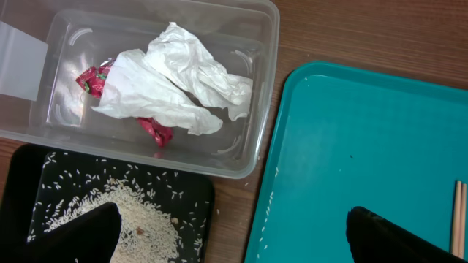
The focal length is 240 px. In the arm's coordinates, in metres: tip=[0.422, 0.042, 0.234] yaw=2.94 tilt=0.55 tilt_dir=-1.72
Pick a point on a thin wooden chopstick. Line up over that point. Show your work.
Thin wooden chopstick: pixel (457, 205)
Going straight down, the gripper lands at: (237, 179)
Gap right in the picture ≈ 0.291 m
Gap up in the picture ≈ -0.040 m
Picture right, in the arm's axes = (cos(yaw), sin(yaw)) = (cos(2.94), sin(2.94)) = (-0.980, 0.200)
Picture up, in the arm's axes = (-sin(yaw), cos(yaw)) = (-0.200, -0.980)
Move = gap right * picture right + gap up * picture up = 0.291 * (-0.980, 0.200) + (-0.040) * (-0.200, -0.980) = (-0.277, 0.097) m
New position = tip + move = (0.422, 0.042) + (-0.277, 0.097) = (0.145, 0.139) m
Distance to move = sqrt((-0.277)^2 + 0.097^2) = 0.293 m
Already lined up (within 0.02 m)? 0.293 >= 0.02, so no
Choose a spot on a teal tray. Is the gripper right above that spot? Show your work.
Teal tray: pixel (369, 148)
Going straight down, the gripper lands at: (237, 179)
Gap right in the picture ≈ 0.180 m
Gap up in the picture ≈ 0.035 m
Picture right, in the arm's axes = (cos(yaw), sin(yaw)) = (cos(2.94), sin(2.94)) = (-0.980, 0.200)
Picture up, in the arm's axes = (-sin(yaw), cos(yaw)) = (-0.200, -0.980)
Move = gap right * picture right + gap up * picture up = 0.180 * (-0.980, 0.200) + 0.035 * (-0.200, -0.980) = (-0.183, 0.002) m
New position = tip + move = (0.422, 0.042) + (-0.183, 0.002) = (0.239, 0.044) m
Distance to move = sqrt((-0.183)^2 + 0.002^2) = 0.183 m
Lined up (within 0.02 m)? 0.183 >= 0.02, so no
